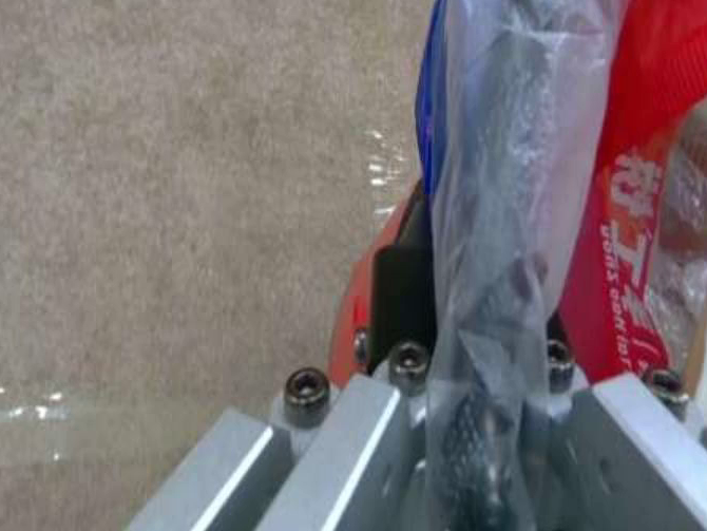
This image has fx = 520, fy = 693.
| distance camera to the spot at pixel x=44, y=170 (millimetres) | 451 |
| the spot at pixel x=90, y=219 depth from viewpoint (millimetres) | 443 |
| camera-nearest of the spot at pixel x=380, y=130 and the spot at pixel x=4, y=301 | spot at pixel x=4, y=301 |
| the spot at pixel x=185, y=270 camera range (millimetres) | 442 |
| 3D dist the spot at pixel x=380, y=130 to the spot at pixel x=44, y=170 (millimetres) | 301 |
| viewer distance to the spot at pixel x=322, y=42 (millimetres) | 559 |
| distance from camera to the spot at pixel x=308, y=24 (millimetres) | 564 |
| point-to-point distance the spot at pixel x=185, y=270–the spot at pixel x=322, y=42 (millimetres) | 243 |
